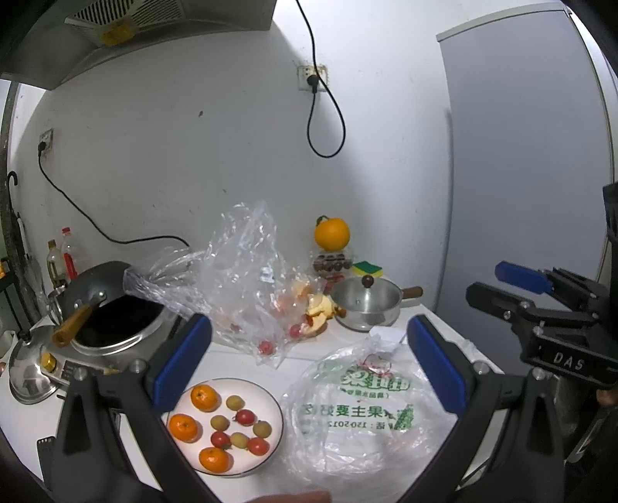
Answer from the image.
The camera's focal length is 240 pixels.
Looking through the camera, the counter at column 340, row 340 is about 47.4cm away.
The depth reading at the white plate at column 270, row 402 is 29.9cm.
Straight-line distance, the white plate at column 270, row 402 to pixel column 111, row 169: 75.5cm.
